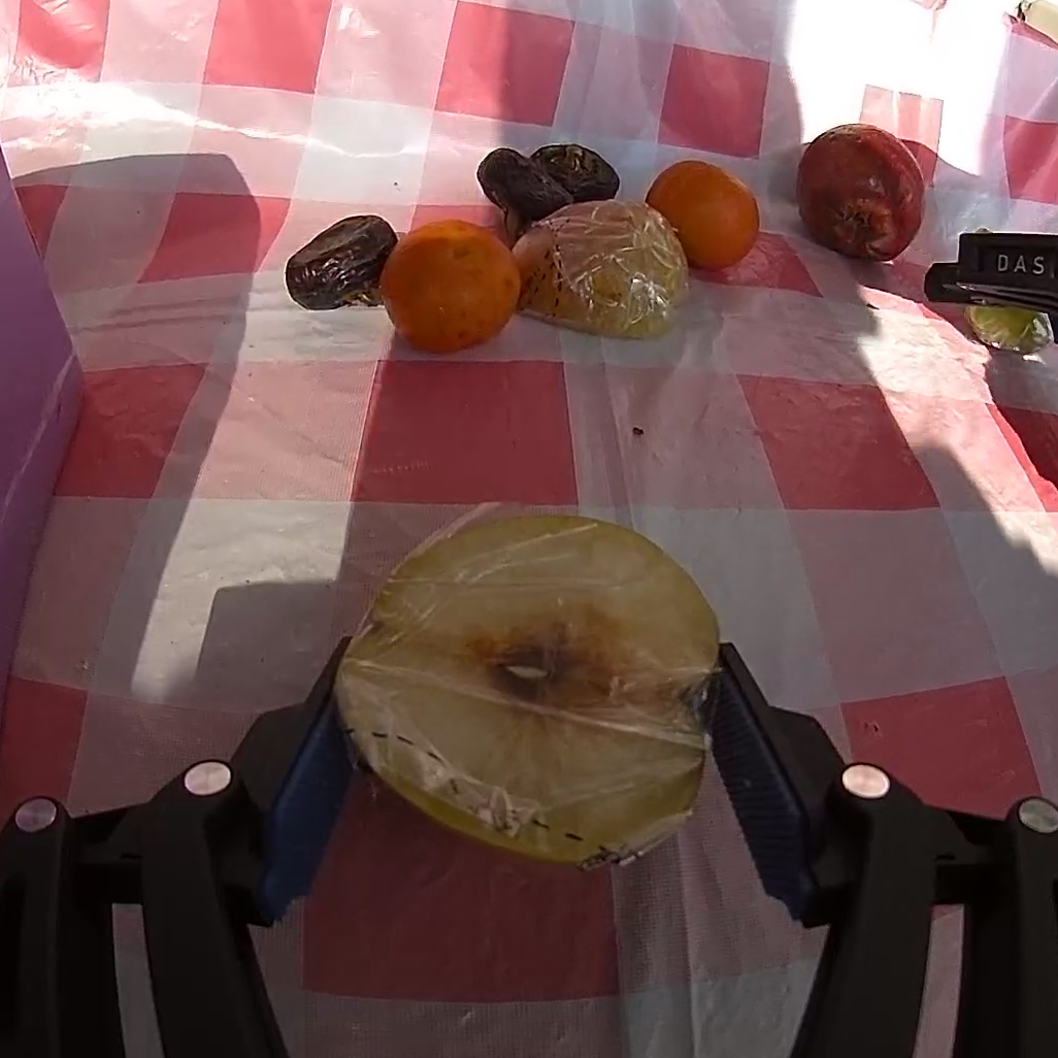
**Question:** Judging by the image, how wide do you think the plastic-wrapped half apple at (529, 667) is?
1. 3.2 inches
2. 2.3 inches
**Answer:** 2

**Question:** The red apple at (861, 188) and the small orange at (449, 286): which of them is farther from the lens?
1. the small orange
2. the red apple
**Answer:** 2

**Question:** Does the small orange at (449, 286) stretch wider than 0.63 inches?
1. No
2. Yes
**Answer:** 2

